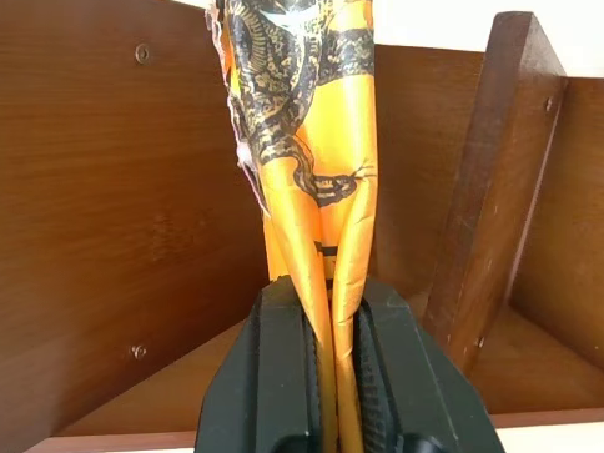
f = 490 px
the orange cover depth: 3.3 inches
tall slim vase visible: no
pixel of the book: not visible
